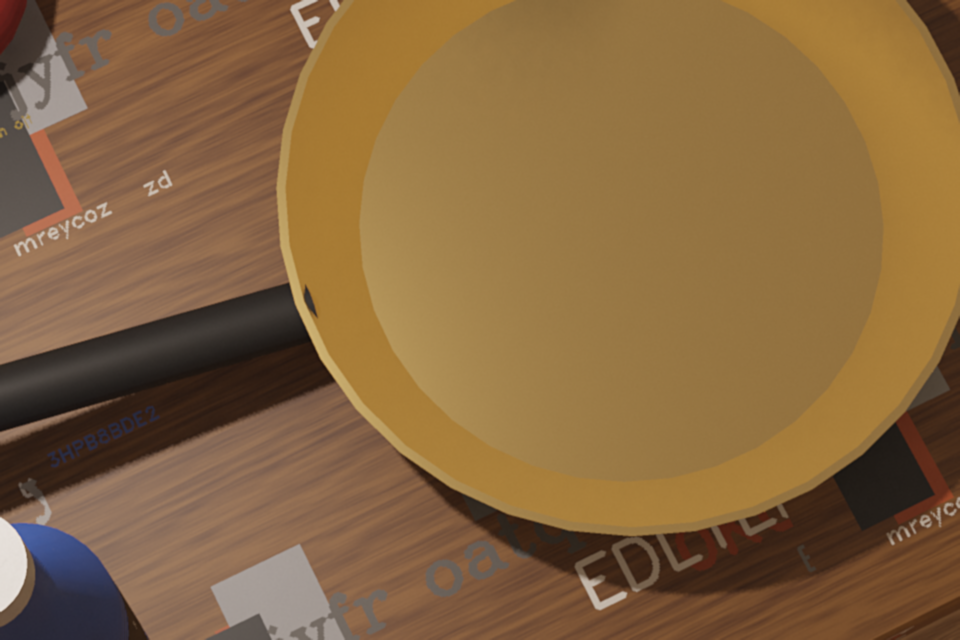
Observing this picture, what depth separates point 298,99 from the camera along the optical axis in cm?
102.3

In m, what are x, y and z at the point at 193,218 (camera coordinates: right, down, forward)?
(-0.102, -0.036, 1.058)

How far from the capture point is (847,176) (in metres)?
1.060

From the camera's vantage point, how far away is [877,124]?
1057mm

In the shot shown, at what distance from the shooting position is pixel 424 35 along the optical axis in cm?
106.4

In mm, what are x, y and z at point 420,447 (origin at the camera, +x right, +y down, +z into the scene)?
(-20, 43, 997)

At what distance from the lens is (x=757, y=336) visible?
1045 millimetres

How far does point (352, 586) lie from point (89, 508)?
95 millimetres

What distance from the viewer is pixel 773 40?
1.074 metres

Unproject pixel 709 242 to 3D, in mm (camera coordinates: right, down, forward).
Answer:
(81, -27, 1053)

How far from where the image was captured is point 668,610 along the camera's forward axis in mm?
1023

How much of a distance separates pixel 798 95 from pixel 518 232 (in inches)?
4.46

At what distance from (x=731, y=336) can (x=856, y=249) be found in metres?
0.055

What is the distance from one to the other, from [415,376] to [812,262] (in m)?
0.146

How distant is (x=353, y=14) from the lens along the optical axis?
1034 millimetres

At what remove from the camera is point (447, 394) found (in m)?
1.038

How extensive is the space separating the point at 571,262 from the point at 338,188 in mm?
86

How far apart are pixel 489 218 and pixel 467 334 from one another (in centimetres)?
4.3
